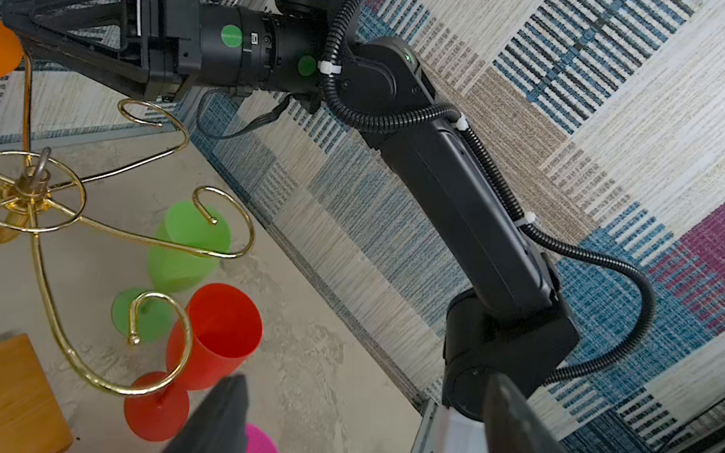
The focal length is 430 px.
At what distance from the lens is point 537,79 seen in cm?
63.9

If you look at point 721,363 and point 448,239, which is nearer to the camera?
point 448,239

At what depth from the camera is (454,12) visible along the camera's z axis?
0.656 m

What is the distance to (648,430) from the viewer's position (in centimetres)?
74.0

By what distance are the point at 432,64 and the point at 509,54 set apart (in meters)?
0.123

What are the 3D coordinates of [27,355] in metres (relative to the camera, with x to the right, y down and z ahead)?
(-0.345, 0.120, 0.473)

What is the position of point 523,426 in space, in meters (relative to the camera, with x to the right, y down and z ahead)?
(0.031, 0.035, 0.089)

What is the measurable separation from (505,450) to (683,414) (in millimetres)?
798

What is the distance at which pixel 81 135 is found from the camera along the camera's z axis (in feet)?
2.377

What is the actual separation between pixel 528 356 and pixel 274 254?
0.573 meters

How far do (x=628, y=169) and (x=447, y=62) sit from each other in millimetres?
311

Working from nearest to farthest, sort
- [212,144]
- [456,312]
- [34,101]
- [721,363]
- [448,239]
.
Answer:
[448,239]
[456,312]
[34,101]
[721,363]
[212,144]

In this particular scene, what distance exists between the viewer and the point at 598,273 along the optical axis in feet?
2.267

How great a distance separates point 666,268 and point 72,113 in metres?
0.959

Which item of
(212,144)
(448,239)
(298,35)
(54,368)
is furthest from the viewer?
(212,144)

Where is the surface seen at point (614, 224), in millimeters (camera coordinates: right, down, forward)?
(382, -8, 662)

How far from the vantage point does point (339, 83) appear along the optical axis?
295 millimetres

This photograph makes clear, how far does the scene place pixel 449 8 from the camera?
65.7 cm

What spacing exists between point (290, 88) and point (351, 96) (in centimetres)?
5.8

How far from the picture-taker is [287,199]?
894 mm

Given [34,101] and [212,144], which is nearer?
[34,101]

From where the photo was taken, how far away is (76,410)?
494mm

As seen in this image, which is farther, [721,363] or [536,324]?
[721,363]
